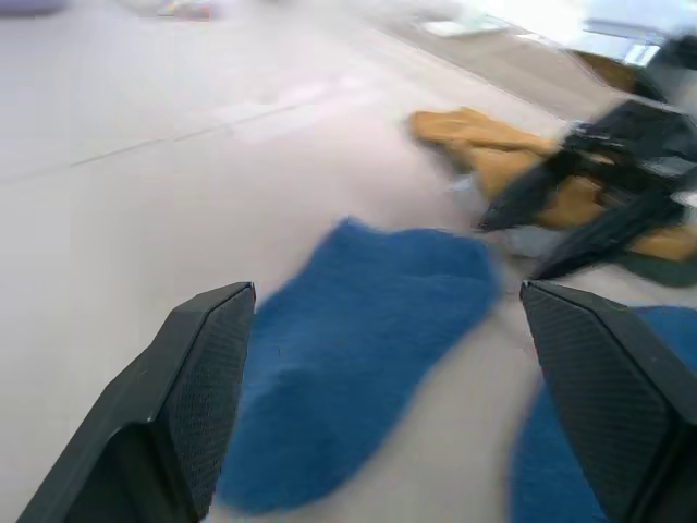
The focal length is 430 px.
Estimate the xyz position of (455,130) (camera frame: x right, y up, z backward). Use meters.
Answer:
(0.087, 0.111, -0.356)

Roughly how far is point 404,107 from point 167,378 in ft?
1.255

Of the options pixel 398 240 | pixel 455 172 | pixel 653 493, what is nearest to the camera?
pixel 653 493

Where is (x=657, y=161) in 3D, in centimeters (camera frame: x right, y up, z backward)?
(13.8, 4.6, -19.2)

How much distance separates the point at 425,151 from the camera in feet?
1.131

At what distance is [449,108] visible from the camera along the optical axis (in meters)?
0.412

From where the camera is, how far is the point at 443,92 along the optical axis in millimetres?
439

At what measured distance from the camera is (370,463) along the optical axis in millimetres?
149

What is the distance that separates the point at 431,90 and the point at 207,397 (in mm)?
430

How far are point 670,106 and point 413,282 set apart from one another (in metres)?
0.150

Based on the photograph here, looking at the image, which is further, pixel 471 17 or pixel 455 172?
pixel 471 17

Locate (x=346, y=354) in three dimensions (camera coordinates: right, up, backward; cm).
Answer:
(-0.2, -3.7, -17.4)

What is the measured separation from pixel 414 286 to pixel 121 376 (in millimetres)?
163

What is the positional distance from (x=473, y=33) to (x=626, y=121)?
464 mm

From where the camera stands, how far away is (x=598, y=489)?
7.3 cm

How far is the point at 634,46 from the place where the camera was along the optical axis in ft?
0.583

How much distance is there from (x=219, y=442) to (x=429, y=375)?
122 mm

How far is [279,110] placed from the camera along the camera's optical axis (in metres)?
0.361

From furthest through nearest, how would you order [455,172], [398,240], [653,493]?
[455,172]
[398,240]
[653,493]

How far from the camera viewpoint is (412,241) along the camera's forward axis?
0.237 metres

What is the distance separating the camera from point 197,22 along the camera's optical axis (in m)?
0.484

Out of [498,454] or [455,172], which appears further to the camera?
[455,172]

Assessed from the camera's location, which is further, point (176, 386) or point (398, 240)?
point (398, 240)
